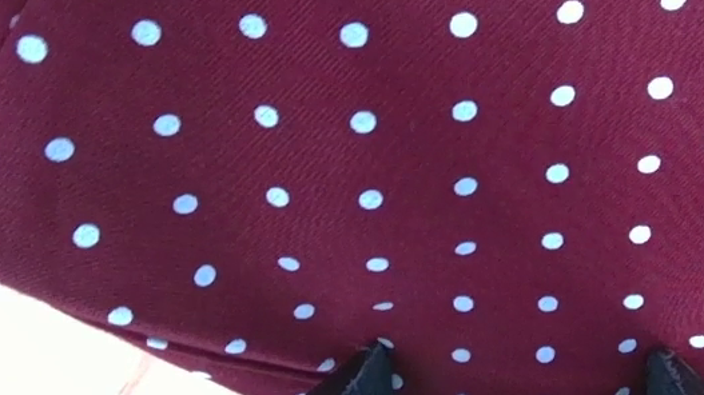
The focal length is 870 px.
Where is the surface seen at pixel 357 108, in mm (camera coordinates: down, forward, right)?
(-12, 126, 1)

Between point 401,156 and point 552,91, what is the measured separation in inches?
0.94

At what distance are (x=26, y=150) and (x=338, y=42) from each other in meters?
0.05

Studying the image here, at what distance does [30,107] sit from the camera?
0.13 metres

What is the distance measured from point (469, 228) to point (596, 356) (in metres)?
0.03

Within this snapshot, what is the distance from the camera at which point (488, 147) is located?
125 millimetres

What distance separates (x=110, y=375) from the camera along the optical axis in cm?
17.5

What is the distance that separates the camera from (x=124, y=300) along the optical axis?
0.481ft

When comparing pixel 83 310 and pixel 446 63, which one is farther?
pixel 83 310

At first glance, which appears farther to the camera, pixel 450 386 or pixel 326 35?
pixel 450 386

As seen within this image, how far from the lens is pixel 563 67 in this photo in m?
0.12

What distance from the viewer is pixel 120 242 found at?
0.14 m

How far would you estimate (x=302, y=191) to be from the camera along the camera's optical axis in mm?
133

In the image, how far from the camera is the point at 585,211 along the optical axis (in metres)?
0.13

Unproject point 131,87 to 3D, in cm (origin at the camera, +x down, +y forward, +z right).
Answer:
(-1.5, 12.9, -3.0)

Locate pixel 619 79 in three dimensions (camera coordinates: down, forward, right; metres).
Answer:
(-0.016, 0.117, 0.037)

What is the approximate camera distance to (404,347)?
14.4cm

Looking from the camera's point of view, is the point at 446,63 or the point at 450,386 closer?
the point at 446,63

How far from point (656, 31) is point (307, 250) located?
0.06 meters
